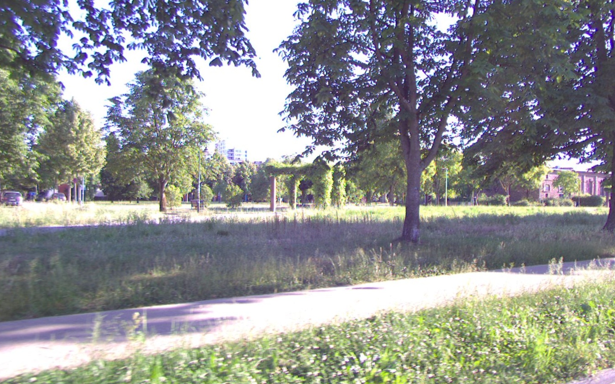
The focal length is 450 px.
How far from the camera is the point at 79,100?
45.9 metres

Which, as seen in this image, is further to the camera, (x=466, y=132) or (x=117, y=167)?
(x=117, y=167)

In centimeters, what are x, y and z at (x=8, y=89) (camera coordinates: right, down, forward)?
(-1809, -597, 2662)

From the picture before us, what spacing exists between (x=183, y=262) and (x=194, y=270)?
0.47 metres

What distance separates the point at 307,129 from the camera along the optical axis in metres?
13.0

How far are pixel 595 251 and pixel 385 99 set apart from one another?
668 cm

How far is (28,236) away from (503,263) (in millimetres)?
9834

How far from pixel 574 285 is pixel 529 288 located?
532 millimetres

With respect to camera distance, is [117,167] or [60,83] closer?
[60,83]

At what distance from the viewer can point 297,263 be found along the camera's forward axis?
7155 millimetres

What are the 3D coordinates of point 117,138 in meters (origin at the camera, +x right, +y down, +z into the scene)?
(-13.20, -3.60, 30.76)

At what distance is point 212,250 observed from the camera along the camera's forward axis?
26.6 feet

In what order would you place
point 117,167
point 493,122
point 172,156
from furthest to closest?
point 117,167
point 172,156
point 493,122

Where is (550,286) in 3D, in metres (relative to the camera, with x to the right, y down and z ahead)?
(3.49, 1.31, 6.47)

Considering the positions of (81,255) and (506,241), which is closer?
(81,255)

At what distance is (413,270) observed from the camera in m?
7.87

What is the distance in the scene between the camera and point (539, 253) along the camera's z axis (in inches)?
394

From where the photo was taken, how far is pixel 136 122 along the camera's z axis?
28.7 m

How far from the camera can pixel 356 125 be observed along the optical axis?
14070 mm

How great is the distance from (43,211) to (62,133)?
31.8 meters

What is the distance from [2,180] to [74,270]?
24.3m

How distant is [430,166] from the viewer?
1999 inches

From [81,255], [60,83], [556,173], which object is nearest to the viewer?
[81,255]
